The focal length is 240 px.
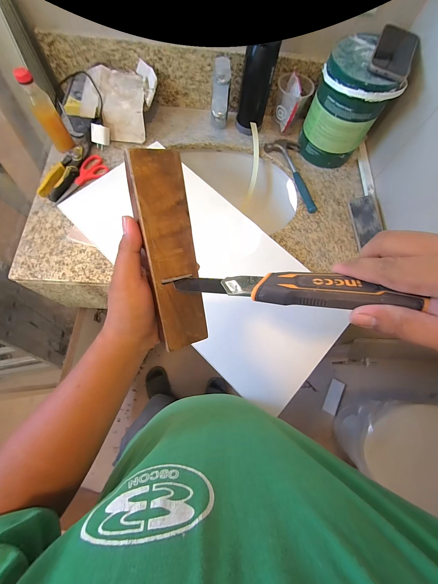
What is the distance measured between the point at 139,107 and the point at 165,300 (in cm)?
63.9

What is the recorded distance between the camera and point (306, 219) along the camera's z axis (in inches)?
24.86

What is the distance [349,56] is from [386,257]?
609 millimetres

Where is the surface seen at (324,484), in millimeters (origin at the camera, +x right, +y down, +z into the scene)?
(95, 174, 214)

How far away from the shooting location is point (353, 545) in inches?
6.48

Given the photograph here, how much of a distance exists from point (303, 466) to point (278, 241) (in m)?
0.484

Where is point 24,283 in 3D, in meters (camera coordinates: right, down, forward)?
(-0.456, -0.020, 0.555)

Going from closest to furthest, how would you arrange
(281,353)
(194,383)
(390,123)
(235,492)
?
(235,492), (281,353), (390,123), (194,383)

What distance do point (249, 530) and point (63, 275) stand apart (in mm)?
562

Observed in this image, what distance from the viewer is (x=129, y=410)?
1224 mm

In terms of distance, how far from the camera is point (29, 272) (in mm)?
531

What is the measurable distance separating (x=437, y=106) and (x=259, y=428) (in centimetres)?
71.3

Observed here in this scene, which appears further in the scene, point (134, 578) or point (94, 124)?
point (94, 124)

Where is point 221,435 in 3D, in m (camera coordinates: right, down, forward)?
(0.003, 0.166, 0.273)

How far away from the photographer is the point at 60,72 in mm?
647

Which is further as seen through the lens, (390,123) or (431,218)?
(390,123)

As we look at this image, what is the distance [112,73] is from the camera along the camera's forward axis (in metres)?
0.627

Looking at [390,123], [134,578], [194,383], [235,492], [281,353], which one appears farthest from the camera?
[194,383]

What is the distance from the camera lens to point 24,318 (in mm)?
1010

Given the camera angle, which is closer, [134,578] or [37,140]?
[134,578]

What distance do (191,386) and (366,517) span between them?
3.912 ft

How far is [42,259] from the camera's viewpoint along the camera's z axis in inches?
21.35

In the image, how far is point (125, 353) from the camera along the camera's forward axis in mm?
233
